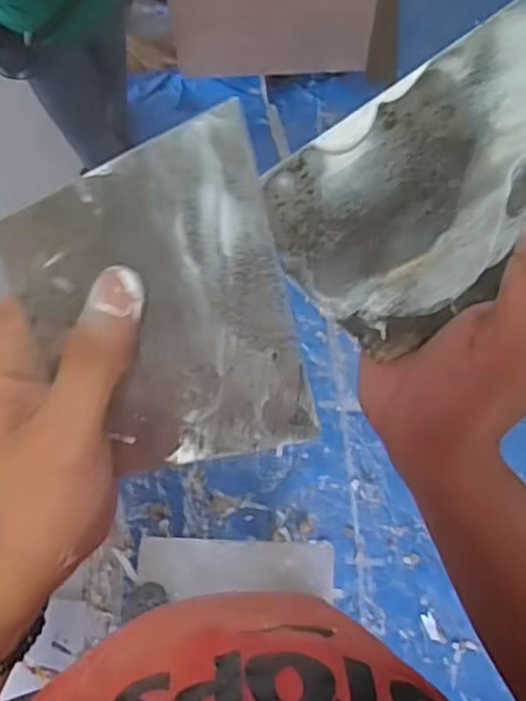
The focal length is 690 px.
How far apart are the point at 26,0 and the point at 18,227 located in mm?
1562

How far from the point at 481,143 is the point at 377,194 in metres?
0.040

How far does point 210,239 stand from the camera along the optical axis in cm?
26.5

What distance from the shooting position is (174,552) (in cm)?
147.2

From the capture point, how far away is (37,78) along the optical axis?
1.771 meters

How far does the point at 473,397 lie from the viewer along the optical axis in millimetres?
254

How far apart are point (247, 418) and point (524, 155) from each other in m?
0.149

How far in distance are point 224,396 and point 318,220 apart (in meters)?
0.082

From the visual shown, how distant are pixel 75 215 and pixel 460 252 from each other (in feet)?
0.476

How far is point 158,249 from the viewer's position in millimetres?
262

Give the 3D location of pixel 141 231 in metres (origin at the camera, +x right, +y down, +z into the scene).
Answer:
(-0.045, -0.045, 0.258)

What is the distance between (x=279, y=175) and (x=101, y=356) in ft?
0.312

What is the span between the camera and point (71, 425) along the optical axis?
0.243 meters

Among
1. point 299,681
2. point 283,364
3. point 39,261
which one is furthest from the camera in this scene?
point 299,681

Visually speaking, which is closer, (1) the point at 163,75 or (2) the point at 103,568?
(2) the point at 103,568

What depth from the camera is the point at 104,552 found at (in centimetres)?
194.5

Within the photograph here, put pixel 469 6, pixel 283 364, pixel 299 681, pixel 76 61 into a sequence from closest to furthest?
1. pixel 283 364
2. pixel 299 681
3. pixel 76 61
4. pixel 469 6

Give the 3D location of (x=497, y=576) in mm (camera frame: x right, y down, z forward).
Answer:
(111, 107, 325)

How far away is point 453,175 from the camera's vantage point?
0.249 meters

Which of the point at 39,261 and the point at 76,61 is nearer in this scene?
the point at 39,261

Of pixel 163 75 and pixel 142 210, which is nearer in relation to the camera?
pixel 142 210

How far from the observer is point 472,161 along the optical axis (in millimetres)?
246

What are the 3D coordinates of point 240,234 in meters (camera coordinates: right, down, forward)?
(-0.009, -0.045, 0.267)
